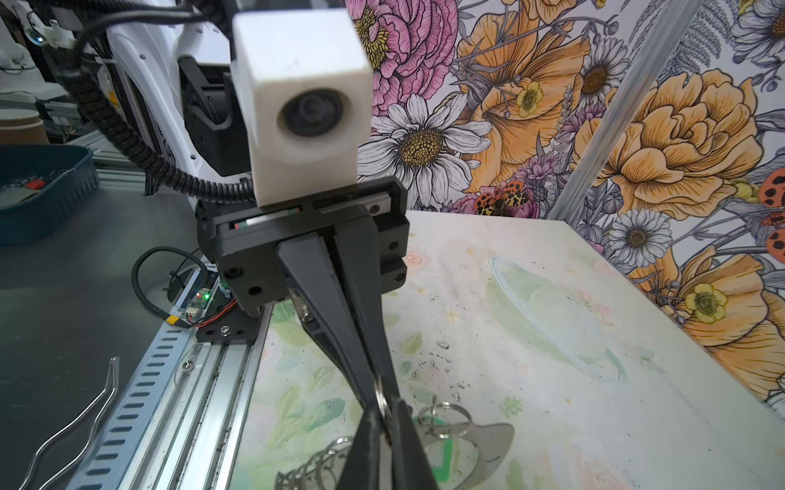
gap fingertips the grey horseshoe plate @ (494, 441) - 28 cm
